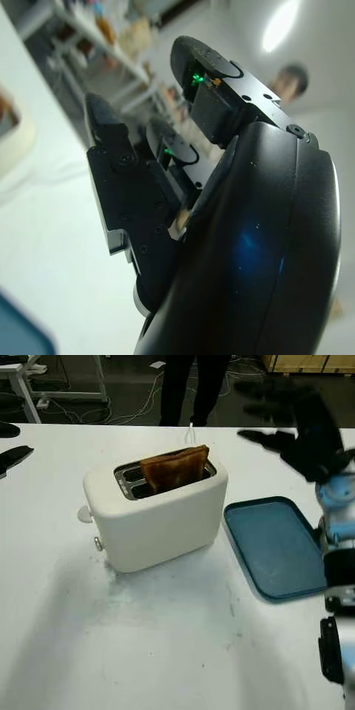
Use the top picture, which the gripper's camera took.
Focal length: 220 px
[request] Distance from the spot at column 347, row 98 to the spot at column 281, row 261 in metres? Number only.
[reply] 3.468
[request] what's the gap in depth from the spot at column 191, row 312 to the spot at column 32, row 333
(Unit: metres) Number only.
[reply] 0.214
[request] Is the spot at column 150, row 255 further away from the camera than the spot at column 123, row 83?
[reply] No.
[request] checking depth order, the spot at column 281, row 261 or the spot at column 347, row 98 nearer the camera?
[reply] spot at column 281, row 261
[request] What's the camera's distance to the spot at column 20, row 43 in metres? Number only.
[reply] 0.540
